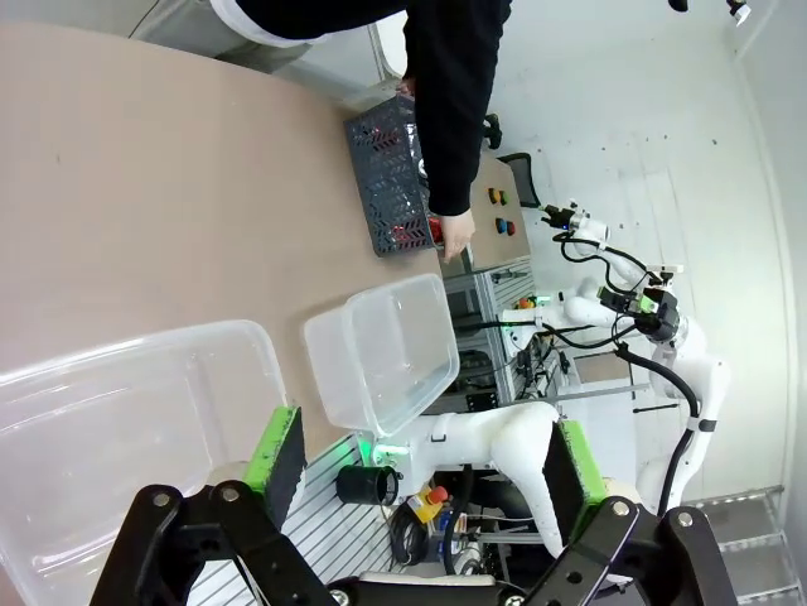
<question>Estimate the actual length of the dark basket.</question>
<answer>275 millimeters.</answer>
<question>What's the range from the camera to the dark basket?</question>
<answer>795 millimeters.</answer>
